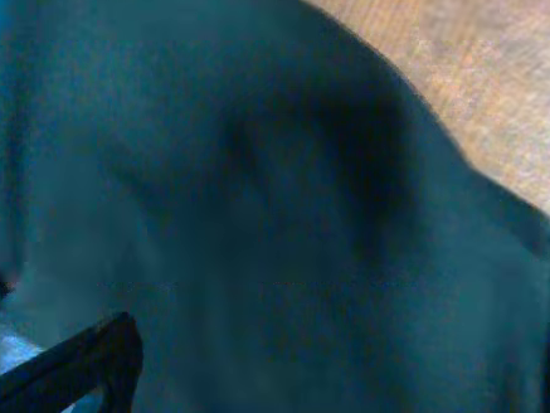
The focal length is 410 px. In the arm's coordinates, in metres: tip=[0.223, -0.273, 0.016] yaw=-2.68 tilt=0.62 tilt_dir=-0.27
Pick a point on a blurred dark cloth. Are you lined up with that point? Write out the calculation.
Blurred dark cloth: at (251, 212)
Spot straight below the gripper: (376, 304)
Offset right in the picture ~ -0.043 m
Offset up in the picture ~ 0.025 m
Picture right, in the arm's axes = (cos(yaw), sin(yaw)) = (cos(-2.68), sin(-2.68)) = (-0.895, -0.445)
Picture up, in the arm's axes = (-sin(yaw), cos(yaw)) = (0.445, -0.895)
Move = offset right * picture right + offset up * picture up = -0.043 * (-0.895, -0.445) + 0.025 * (0.445, -0.895) = (0.050, -0.003) m
Target = tip + move = (0.223, -0.273) + (0.050, -0.003) = (0.273, -0.276) m
Distance to move = sqrt(0.050**2 + (-0.003)**2) = 0.050 m
Lined up (within 0.02 m)? 0.050 >= 0.02, so no
